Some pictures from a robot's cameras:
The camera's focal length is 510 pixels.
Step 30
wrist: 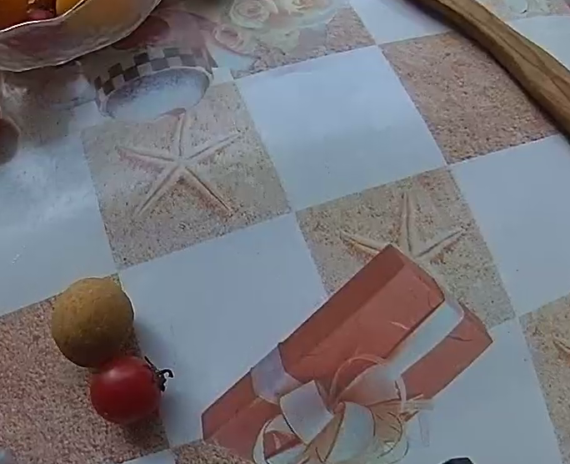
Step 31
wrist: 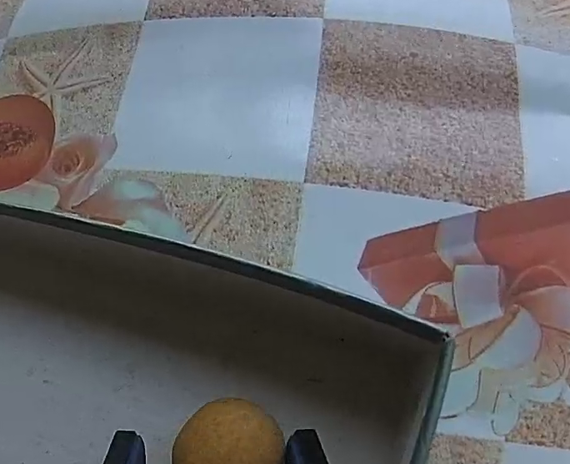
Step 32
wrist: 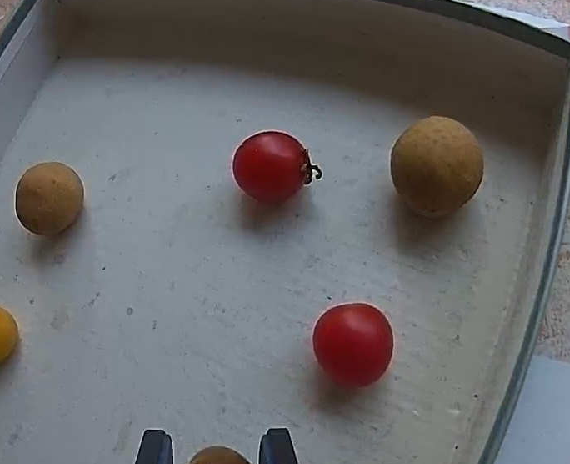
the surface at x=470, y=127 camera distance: 15.8 centimetres
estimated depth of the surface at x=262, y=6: 16.8 centimetres
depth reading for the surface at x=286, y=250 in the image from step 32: 15.4 centimetres
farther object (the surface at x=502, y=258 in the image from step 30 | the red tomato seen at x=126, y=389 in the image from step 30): The surface at x=502, y=258 in the image from step 30
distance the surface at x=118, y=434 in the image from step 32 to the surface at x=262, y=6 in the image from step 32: 15.1 centimetres
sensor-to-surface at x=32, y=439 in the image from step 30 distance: 15.0 centimetres
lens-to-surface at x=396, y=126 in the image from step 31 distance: 15.3 centimetres
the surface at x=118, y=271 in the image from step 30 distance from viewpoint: 17.3 centimetres
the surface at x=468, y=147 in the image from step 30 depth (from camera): 20.0 centimetres
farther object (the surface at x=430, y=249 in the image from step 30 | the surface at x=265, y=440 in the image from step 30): The surface at x=430, y=249 in the image from step 30
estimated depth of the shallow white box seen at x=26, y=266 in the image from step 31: 14.7 centimetres
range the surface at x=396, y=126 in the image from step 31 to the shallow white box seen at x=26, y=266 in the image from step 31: 12.3 centimetres
